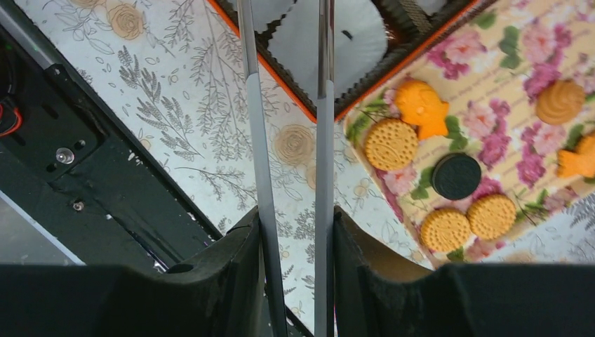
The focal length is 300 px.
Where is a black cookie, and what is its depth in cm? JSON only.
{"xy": [457, 170], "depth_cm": 28.4}
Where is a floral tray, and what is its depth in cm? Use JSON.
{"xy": [523, 45], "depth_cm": 26.7}
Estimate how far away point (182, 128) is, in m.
0.28
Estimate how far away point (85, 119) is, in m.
0.26
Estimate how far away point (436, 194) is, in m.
0.30
